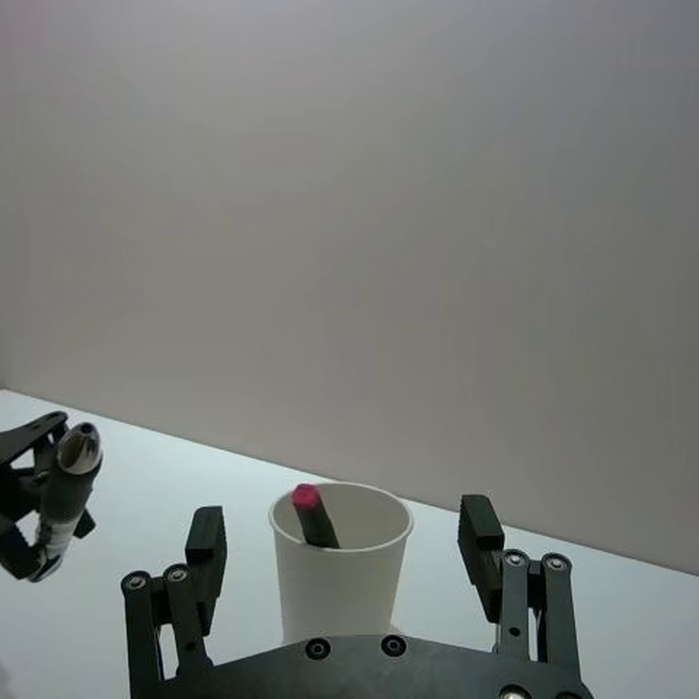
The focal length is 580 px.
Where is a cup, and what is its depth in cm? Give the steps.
Position in the image: (337, 590)
Edges: (277, 566), (402, 553)
Size in pixels = √((402 − 277)² + (566 − 553)²) = 126 px
Real size ≈ 7.3 cm
Distance from the camera = focal length × real size / size in pixels = 580 × 7.3 / 126 = 33.6 cm
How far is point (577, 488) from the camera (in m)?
0.53
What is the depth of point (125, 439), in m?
0.74
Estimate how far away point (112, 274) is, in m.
0.75
